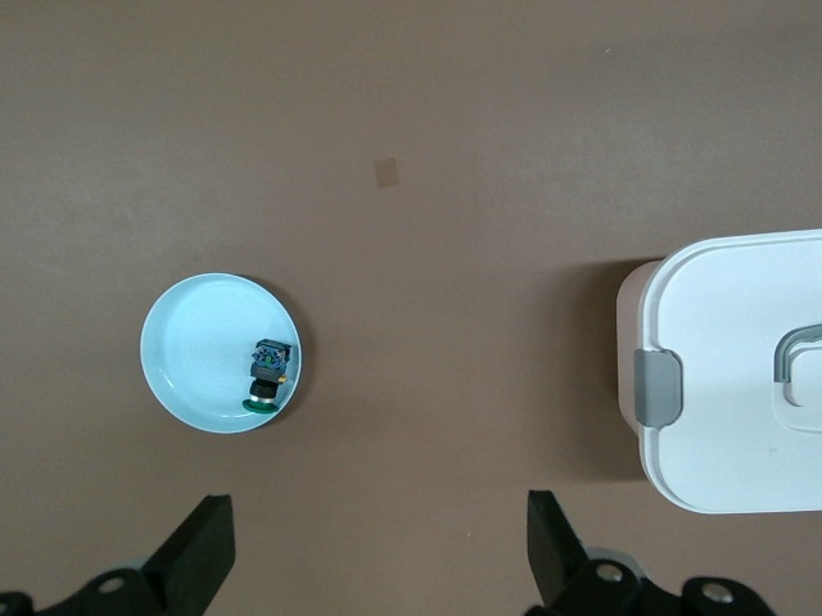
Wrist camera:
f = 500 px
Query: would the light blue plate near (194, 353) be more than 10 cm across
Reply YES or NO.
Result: YES
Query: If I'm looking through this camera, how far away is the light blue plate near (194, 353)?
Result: 57.7 cm
